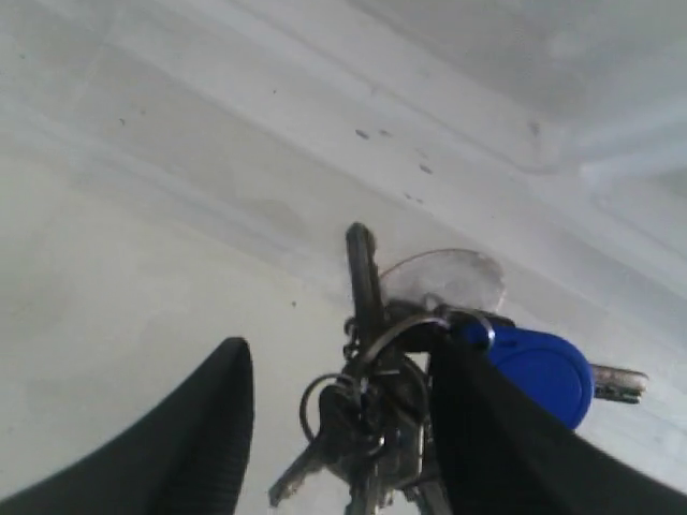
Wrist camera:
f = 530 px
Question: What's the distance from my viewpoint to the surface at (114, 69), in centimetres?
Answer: about 20.1 centimetres

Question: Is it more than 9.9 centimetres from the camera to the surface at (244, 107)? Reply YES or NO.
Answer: YES

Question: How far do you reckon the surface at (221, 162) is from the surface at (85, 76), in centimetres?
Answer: about 5.8 centimetres

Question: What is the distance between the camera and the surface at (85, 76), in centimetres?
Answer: about 19.9 centimetres

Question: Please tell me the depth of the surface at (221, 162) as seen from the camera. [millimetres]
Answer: about 207 millimetres

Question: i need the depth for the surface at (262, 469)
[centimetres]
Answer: about 20.3 centimetres

